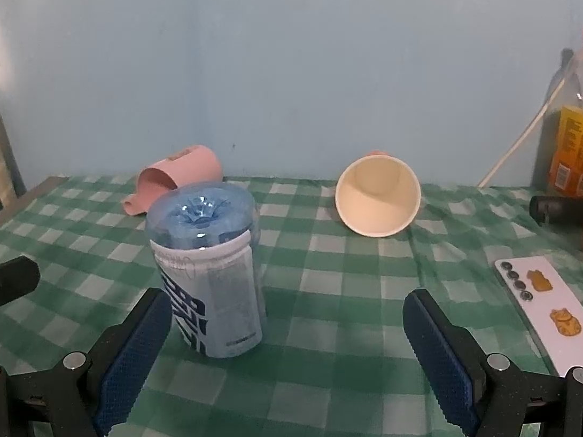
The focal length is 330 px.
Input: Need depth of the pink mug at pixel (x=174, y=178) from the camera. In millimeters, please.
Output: 344 millimeters
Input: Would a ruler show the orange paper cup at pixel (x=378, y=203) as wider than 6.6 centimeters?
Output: yes
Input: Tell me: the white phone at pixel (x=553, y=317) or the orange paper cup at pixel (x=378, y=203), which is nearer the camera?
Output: the white phone
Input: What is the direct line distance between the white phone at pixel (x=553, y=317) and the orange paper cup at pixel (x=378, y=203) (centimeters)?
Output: 23.4 centimeters
